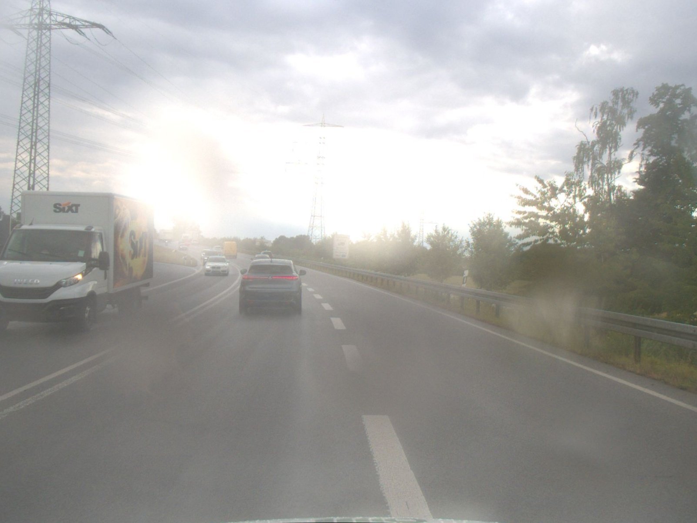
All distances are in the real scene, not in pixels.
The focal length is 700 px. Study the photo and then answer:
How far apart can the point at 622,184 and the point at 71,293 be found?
49828 millimetres

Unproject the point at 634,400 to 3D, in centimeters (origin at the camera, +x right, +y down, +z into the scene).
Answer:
(321, 149, 799)

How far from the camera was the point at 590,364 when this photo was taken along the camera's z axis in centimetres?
1080

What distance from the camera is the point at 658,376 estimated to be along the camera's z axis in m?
9.64

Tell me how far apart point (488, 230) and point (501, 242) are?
1.10 metres

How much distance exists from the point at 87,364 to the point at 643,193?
51923 millimetres

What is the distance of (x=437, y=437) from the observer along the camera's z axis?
20.3 feet

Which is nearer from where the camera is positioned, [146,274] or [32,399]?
[32,399]

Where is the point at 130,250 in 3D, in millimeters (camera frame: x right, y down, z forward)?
(-5481, -255, 17562)

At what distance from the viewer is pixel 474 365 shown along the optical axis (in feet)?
34.7

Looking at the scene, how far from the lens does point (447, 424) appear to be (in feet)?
22.1

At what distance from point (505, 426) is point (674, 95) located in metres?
57.6

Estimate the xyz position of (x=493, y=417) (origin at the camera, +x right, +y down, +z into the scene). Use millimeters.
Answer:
(1442, 1475, 7040)

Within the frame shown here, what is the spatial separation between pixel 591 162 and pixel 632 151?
10.2ft

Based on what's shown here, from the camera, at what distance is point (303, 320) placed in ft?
60.3

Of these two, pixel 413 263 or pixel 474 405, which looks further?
pixel 413 263

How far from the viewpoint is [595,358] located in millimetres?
11490

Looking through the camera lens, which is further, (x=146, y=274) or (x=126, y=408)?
(x=146, y=274)

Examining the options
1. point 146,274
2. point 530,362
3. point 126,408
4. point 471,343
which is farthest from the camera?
point 146,274

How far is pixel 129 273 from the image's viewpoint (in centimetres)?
1747

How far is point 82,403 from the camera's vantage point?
7388 mm

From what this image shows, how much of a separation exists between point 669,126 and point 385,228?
26999mm

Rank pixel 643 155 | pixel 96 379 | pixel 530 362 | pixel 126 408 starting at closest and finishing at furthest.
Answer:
pixel 126 408
pixel 96 379
pixel 530 362
pixel 643 155
